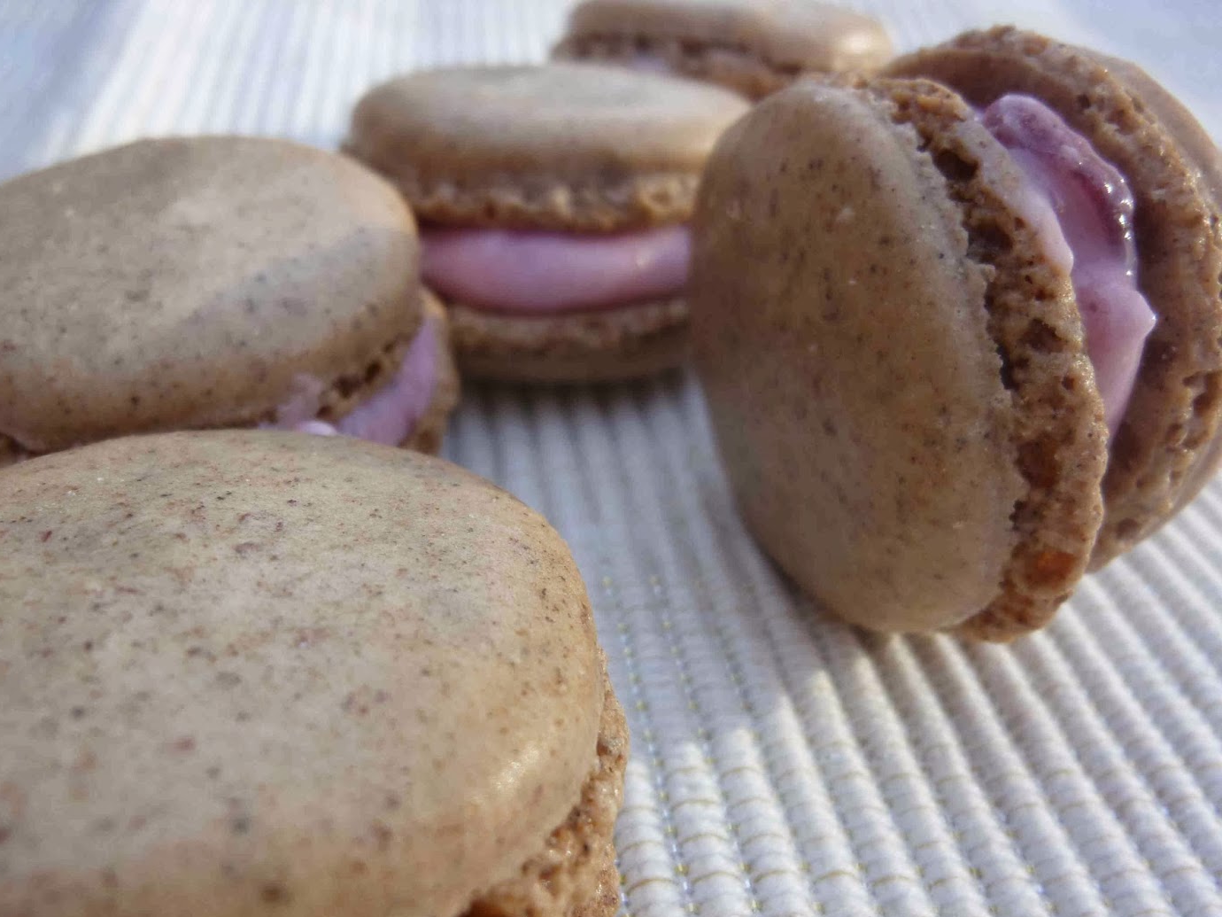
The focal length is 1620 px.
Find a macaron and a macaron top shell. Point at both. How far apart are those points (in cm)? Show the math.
Macaron: pixel (161, 306), depth ≈ 12.6 cm
Macaron top shell: pixel (891, 363), depth ≈ 11.3 cm
Offset across the image ≈ 5.4 cm
Depth offset = 12.6 − 11.3 = 1.3 cm
Distance = √(offset across the image² + depth offset²) = √(5.4² + 1.3²) = 5.6 cm
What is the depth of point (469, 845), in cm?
9.2
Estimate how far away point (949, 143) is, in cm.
11.4
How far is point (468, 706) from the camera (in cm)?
9.5
